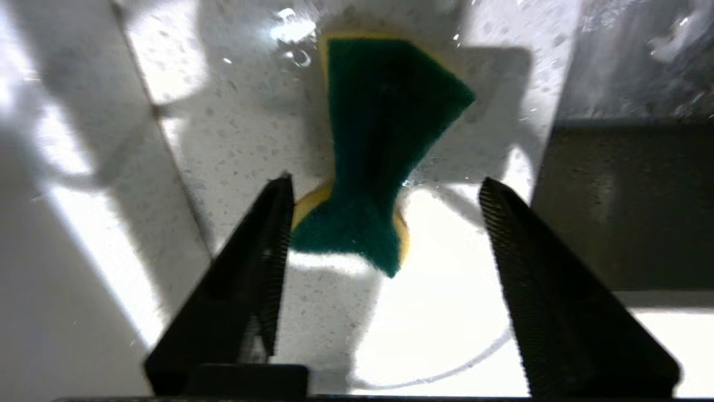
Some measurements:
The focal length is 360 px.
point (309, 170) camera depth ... 15.2 centimetres.
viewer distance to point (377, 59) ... 10.9 centimetres.
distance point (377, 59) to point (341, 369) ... 21.0 centimetres.
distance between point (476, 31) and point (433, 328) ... 16.0 centimetres.
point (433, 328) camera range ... 21.4 centimetres.
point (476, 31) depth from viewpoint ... 11.9 centimetres.
